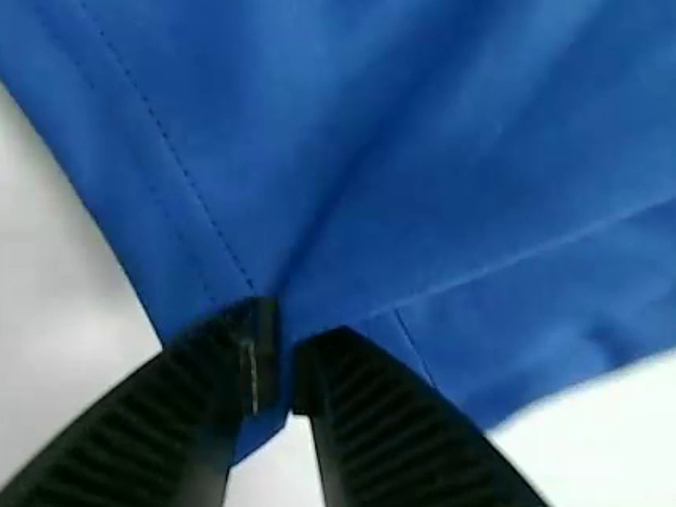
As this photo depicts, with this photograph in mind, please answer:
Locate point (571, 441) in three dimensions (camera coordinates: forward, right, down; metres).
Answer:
(0.197, 0.062, 0.050)

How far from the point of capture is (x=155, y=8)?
0.123 meters

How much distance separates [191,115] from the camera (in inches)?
5.08

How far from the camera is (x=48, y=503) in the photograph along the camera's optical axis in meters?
0.084

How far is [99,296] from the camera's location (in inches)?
6.47

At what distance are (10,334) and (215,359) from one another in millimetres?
78

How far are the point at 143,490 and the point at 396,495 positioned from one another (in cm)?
3.0

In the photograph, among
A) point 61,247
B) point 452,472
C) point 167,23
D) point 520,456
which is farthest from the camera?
point 520,456

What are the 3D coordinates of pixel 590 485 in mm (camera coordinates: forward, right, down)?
(205, 70, 64)

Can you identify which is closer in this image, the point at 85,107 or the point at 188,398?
the point at 188,398

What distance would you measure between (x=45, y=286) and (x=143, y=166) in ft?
0.159

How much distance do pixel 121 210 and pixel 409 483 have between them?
0.078 m

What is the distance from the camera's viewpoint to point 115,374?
175mm

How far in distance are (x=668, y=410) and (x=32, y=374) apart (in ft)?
0.531

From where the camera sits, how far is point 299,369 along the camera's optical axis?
0.121 metres

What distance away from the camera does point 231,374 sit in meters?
0.113

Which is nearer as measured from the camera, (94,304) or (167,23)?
(167,23)

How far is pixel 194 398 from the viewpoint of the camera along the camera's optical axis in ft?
0.342

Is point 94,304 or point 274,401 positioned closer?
point 274,401

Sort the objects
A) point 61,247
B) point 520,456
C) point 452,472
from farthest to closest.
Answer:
1. point 520,456
2. point 61,247
3. point 452,472

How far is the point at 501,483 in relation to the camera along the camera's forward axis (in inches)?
3.50

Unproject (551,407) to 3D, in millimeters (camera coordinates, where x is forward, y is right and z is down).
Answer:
(190, 55, 40)
